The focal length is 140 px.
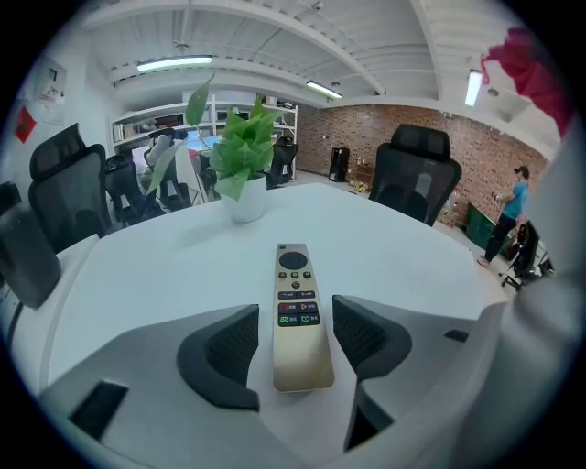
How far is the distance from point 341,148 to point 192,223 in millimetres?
4499

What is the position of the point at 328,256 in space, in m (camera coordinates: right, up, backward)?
(0.049, -0.037, -0.198)

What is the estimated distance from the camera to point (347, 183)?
4045 millimetres

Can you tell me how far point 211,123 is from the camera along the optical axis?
1.879 metres

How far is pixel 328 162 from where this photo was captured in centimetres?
436.2

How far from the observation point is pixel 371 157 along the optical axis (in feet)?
10.963

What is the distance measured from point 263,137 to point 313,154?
522.5 cm

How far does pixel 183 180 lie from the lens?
1067mm

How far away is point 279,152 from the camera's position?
2011mm

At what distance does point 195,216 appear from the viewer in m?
0.285

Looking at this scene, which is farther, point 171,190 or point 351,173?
point 351,173

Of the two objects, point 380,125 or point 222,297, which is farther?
point 380,125

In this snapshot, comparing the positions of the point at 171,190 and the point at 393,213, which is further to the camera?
the point at 171,190

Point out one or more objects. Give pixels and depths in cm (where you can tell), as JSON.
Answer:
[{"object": "potted green plant", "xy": [241, 151], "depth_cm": 18.6}, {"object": "slim gold remote control", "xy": [294, 274]}]

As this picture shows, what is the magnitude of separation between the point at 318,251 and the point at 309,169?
5.357 meters

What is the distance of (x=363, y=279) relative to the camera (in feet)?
0.534

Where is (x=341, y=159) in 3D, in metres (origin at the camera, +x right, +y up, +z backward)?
(1.400, 2.183, -3.793)

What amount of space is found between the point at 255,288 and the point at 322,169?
5.113 metres
